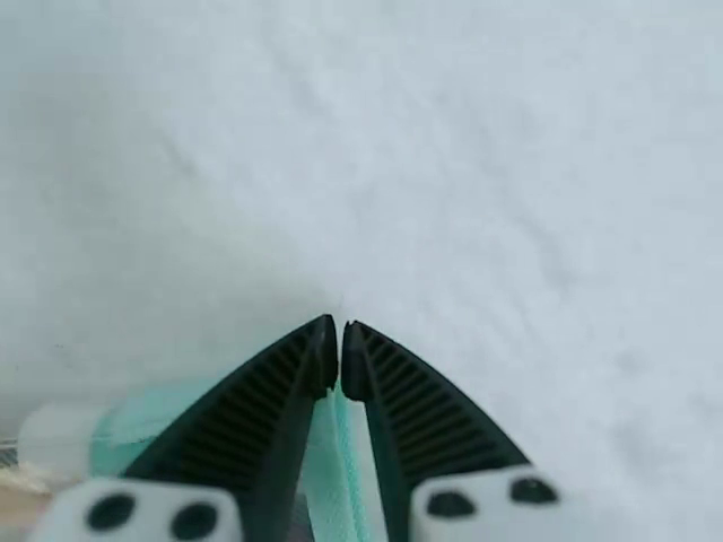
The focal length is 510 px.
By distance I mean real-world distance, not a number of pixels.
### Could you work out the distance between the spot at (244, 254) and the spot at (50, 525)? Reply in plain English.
As the crow flies, the spot at (244, 254) to the spot at (50, 525) is 0.100 m.

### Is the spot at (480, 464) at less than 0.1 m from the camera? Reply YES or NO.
YES.

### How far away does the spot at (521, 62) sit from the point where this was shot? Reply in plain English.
The distance from the camera to the spot at (521, 62) is 0.142 m.

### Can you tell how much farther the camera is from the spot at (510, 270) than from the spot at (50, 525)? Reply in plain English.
Taking the spot at (50, 525) as the reference, the spot at (510, 270) is farther away by 0.083 m.

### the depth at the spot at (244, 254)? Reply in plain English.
The spot at (244, 254) is at a depth of 0.162 m.

